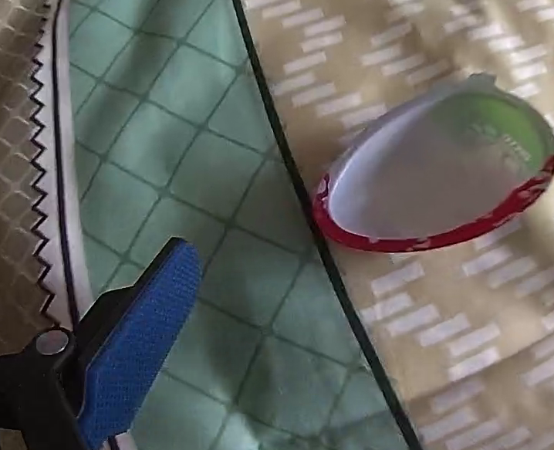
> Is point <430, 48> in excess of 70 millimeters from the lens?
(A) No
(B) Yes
(B)
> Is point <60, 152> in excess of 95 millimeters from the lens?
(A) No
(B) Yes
(B)
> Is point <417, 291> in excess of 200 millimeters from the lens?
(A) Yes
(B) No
(B)
